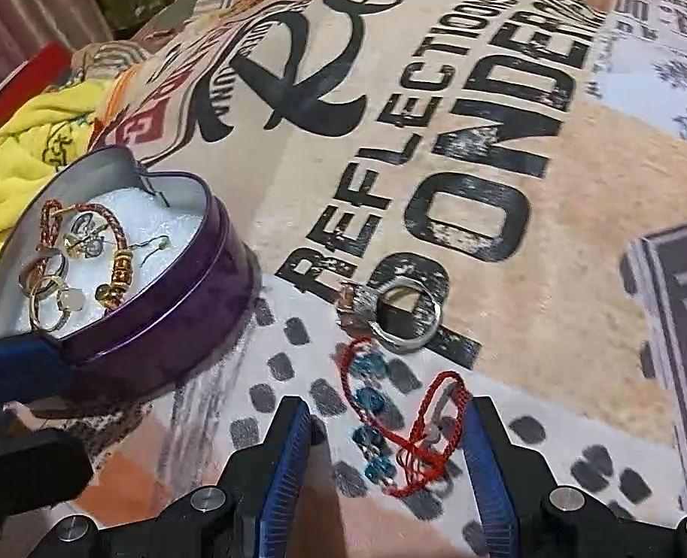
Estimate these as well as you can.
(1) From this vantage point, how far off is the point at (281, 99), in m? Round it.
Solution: about 0.20m
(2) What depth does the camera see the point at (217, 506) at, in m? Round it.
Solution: about 0.08m
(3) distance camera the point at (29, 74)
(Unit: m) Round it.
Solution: about 0.93m
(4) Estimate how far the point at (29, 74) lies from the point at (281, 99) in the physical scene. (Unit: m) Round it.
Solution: about 1.17m
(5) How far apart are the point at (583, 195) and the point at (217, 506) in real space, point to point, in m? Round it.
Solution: about 0.14m
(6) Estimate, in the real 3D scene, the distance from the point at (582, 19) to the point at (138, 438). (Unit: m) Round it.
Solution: about 0.31m
